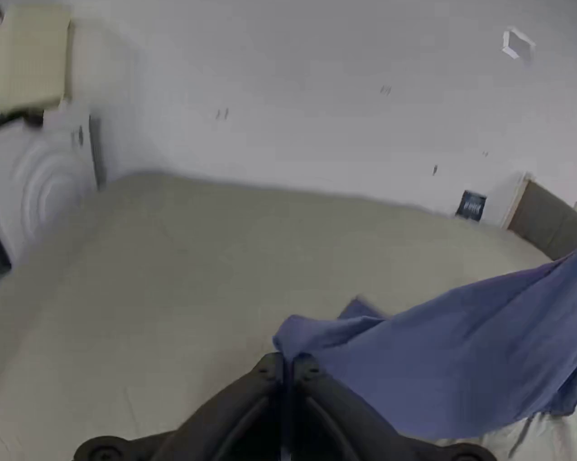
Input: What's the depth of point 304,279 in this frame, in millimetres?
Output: 554 millimetres
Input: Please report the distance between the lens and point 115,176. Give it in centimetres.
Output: 109.0 centimetres
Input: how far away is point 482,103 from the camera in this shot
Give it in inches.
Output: 34.5 inches
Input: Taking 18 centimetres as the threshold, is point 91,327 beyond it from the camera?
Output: Yes
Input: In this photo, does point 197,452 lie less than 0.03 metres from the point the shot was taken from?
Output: No
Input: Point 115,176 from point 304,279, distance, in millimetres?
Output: 1118 millimetres
